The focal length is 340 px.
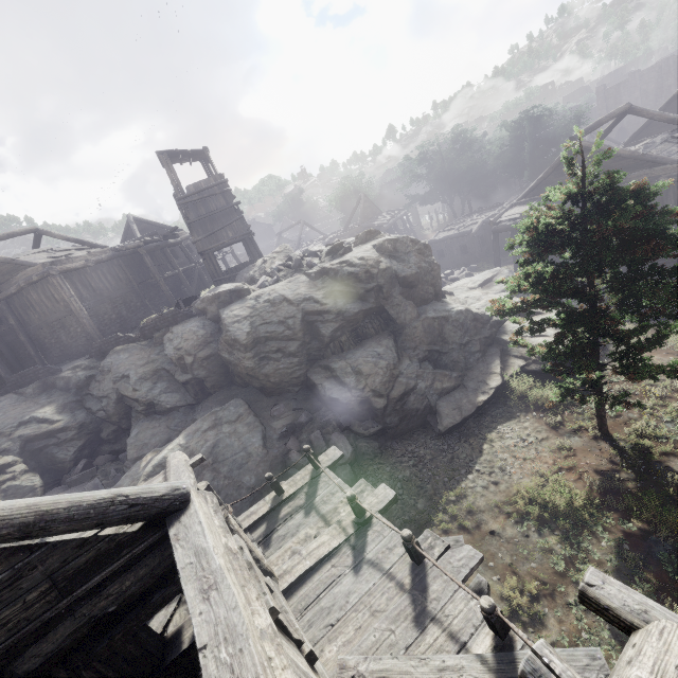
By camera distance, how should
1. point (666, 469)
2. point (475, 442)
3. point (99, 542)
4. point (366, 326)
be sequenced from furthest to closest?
point (366, 326) → point (475, 442) → point (666, 469) → point (99, 542)

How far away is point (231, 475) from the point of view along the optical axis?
12.0 m

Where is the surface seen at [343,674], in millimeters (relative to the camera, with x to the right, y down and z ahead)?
(66, 4621, 4672)

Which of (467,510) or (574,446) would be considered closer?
(467,510)

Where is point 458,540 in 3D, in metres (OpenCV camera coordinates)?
(2.22, 3.76, 6.31)

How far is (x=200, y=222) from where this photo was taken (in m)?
21.8

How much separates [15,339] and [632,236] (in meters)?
31.3

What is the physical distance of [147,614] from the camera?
454cm

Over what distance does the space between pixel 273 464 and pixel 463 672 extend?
30.7ft

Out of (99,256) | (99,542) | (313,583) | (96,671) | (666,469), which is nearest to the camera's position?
(99,542)

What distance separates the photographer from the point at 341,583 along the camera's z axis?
237 inches

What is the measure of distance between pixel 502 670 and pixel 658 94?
86972 mm

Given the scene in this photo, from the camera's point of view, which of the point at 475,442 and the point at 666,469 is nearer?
the point at 666,469

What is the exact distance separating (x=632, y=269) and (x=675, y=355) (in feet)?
23.0

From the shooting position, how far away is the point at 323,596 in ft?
19.4

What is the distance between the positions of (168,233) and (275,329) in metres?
17.4

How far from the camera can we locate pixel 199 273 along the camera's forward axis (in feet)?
94.4

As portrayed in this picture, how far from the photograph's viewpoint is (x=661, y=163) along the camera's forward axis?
641 inches

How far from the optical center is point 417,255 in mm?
16047

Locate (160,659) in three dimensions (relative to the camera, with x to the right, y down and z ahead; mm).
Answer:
(-2575, 4623, 4891)

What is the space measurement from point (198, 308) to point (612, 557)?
16833 millimetres

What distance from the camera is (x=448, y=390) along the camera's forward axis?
522 inches

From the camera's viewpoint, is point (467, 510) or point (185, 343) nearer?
point (467, 510)
